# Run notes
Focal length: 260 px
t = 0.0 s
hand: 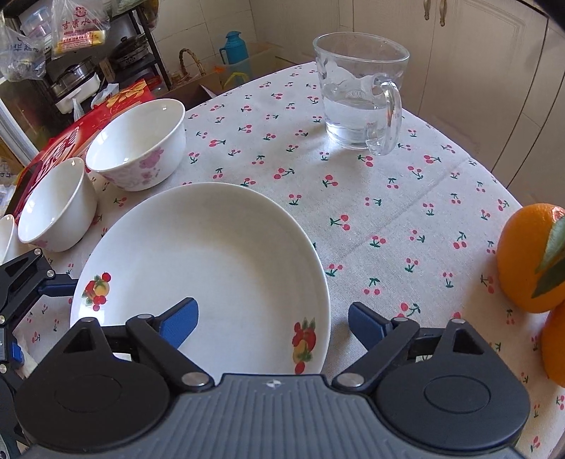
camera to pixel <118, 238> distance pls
7.2 inches
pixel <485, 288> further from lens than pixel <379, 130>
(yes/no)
no
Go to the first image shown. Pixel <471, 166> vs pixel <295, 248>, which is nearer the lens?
pixel <295, 248>
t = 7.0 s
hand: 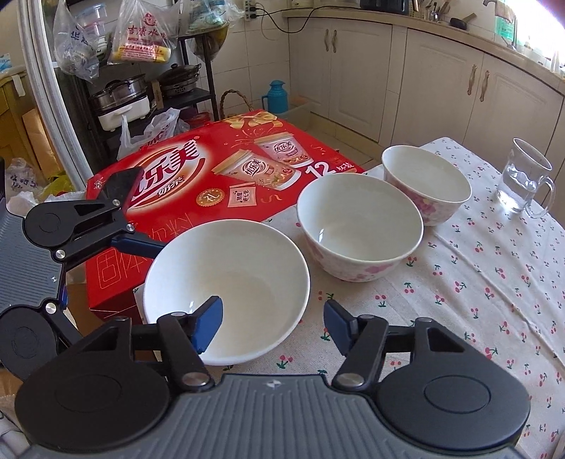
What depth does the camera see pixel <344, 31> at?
40.3 inches
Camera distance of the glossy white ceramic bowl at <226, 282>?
7.3 inches
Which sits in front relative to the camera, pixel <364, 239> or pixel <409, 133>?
pixel <364, 239>
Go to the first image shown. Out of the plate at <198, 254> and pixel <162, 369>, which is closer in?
pixel <162, 369>
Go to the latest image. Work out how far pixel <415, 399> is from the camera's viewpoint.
1.8 inches
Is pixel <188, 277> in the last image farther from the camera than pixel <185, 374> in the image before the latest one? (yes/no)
yes
